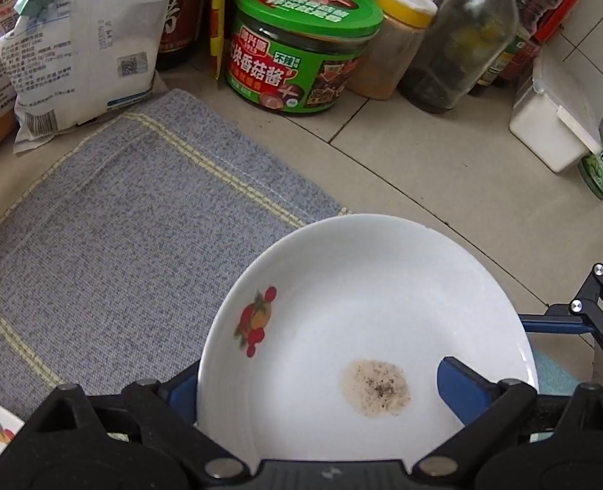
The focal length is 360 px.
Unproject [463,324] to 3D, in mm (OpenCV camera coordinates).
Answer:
(90, 43, 184)

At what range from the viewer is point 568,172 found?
382 mm

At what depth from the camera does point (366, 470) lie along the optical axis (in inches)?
2.24

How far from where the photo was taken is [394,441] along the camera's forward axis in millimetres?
153

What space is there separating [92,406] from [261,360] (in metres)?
0.080

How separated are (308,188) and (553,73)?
15.29 inches

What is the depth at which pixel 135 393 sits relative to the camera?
0.292 ft

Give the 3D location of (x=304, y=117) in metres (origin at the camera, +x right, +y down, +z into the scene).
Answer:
(0.001, -0.095, 0.260)

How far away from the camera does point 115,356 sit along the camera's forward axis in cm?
14.7

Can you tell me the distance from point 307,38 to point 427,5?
11.7 cm

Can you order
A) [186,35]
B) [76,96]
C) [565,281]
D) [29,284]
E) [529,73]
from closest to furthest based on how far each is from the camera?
[29,284] → [76,96] → [186,35] → [565,281] → [529,73]

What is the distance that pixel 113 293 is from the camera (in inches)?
6.33

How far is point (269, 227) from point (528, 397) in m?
0.155

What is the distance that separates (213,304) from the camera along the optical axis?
0.570 feet

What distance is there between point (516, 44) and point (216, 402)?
422mm

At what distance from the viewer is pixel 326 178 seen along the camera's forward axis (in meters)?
0.236

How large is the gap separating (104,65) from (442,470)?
0.789 feet

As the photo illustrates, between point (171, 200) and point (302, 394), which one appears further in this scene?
point (171, 200)

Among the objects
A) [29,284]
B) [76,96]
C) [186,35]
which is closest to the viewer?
[29,284]

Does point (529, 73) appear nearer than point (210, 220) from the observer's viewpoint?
No

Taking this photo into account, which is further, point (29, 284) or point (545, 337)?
point (545, 337)

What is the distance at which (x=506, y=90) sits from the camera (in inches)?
17.04

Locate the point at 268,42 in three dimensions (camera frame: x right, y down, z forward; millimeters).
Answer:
(-23, -127, 203)
